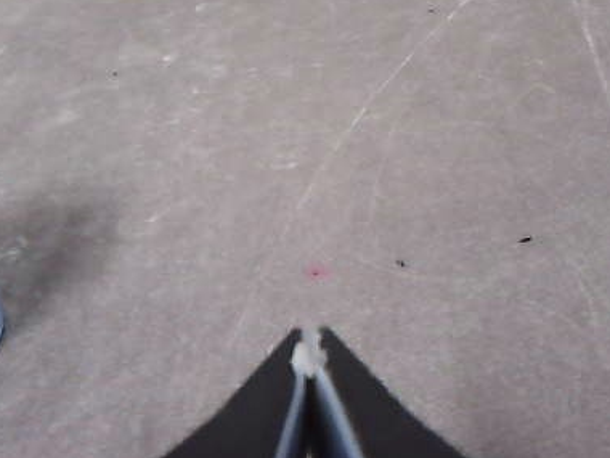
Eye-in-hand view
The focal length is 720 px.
How far away from the viewer does pixel (589, 45) sit (cm)? Format: JSON Answer: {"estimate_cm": 40.4}
Looking at this photo, is pixel (7, 224) farther from the camera than pixel (92, 24)? Format: JSON Answer: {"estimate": false}
distance from camera to pixel (161, 142) (cm)? Format: JSON Answer: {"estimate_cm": 41.7}
Would you say pixel (390, 44) sits under 97 centimetres away from the camera? Format: JSON Answer: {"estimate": true}
